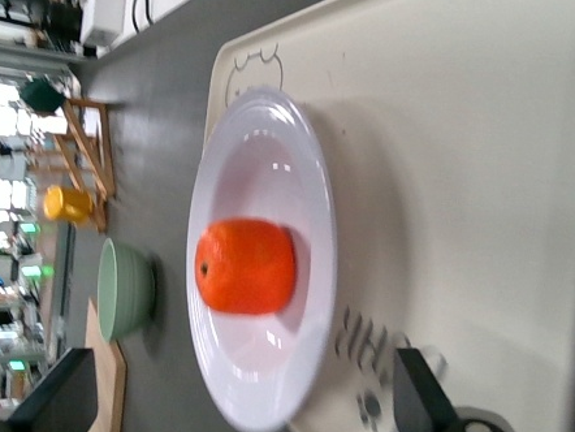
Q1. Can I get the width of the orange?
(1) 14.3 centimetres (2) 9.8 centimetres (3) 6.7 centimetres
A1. 3

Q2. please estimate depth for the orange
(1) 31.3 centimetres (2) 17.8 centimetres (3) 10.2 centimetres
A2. 1

